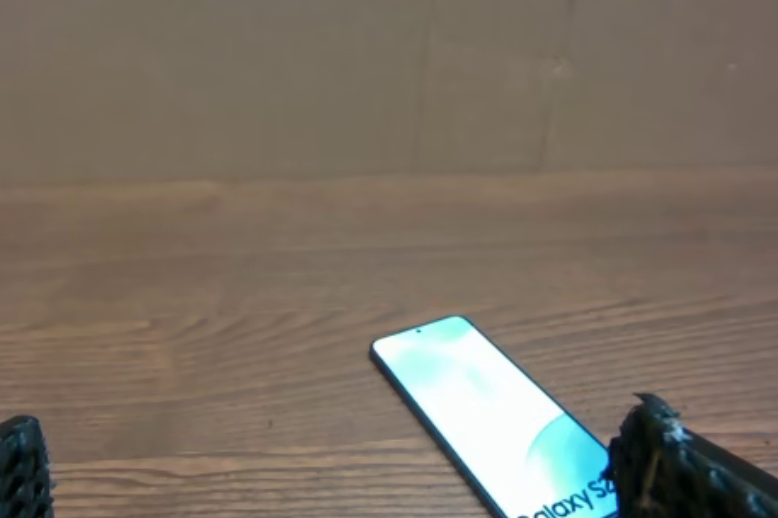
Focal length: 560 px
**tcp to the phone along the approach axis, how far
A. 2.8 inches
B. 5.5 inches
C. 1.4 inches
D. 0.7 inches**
B. 5.5 inches

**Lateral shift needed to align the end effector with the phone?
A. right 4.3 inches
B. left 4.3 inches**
A. right 4.3 inches

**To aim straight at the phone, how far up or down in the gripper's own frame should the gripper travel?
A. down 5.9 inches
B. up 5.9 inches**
A. down 5.9 inches

